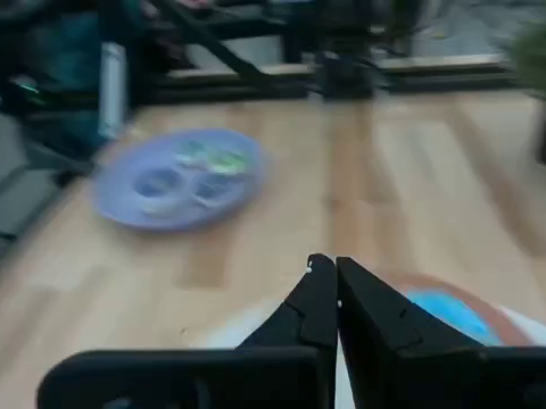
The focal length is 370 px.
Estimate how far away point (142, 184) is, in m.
0.460
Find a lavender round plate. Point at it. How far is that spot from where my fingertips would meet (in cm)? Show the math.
Where the fingertips would meet: at (334, 270), depth ≈ 10.9 cm
Lavender round plate: at (213, 192), depth ≈ 42.1 cm
Ahead = object depth − fingertip depth = 42.1 − 10.9 = 31.2 cm
Right of the fingertips ≈ -10.8 cm
Down from the fingertips ≈ -3.5 cm
Straight-line distance = √(ahead² + right² + down²) = √(31.2² + (-10.8)² + (-3.5)²) = 33.2 cm
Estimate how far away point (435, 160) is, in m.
0.472
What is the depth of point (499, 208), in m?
0.390
